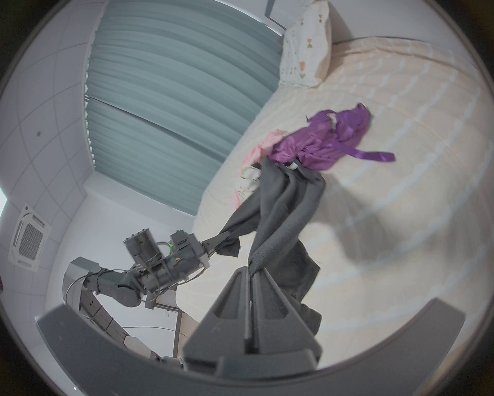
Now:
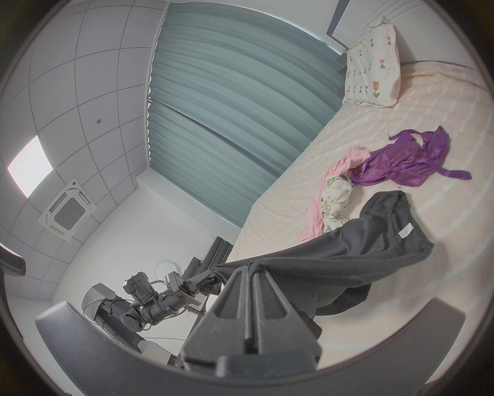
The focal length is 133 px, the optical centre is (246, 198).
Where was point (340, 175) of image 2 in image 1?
[253, 164]
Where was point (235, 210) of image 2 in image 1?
[187, 200]
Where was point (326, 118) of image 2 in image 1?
[264, 102]
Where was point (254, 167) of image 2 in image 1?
[200, 156]
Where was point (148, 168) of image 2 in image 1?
[94, 172]
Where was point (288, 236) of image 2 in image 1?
[224, 223]
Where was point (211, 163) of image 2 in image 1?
[156, 156]
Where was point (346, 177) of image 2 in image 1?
[260, 164]
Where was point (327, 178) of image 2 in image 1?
[242, 168]
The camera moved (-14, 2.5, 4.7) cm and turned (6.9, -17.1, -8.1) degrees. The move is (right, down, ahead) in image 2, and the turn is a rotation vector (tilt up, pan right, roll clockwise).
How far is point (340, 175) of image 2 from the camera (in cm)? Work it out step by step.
Same point in image 1: (253, 164)
Lens distortion: too large to triangulate
Estimated depth ≈ 37.0 cm
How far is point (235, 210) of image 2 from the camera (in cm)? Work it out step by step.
Same point in image 1: (187, 200)
Lens distortion: small
With the camera's turn undone = (187, 200) rotated by (-6.9, 17.1, 8.1) degrees = (229, 210)
Parallax in x = 229 − 235 = -6 px, too small to triangulate
Estimated depth ≈ 279.8 cm
